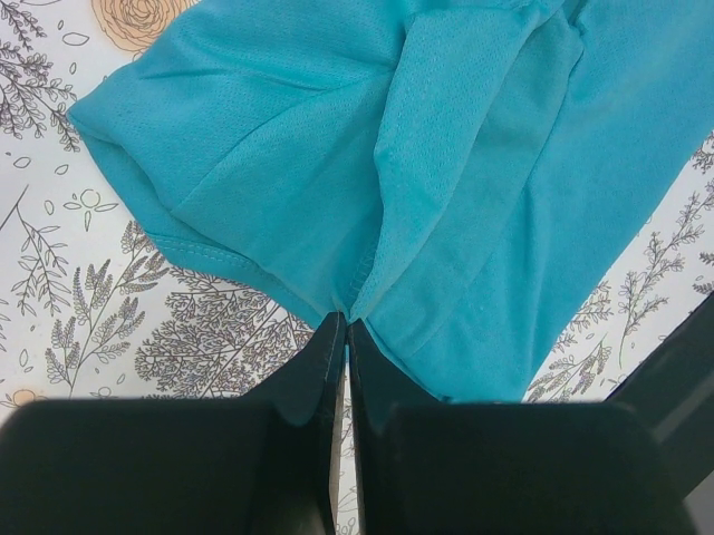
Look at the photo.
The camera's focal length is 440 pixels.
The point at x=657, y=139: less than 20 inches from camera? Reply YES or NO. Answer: YES
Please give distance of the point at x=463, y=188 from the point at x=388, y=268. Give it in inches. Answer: 2.6 inches
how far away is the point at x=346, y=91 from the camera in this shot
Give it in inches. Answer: 7.1 inches
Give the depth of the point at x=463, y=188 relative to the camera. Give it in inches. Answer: 8.3 inches
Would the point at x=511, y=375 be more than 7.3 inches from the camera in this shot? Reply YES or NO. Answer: YES
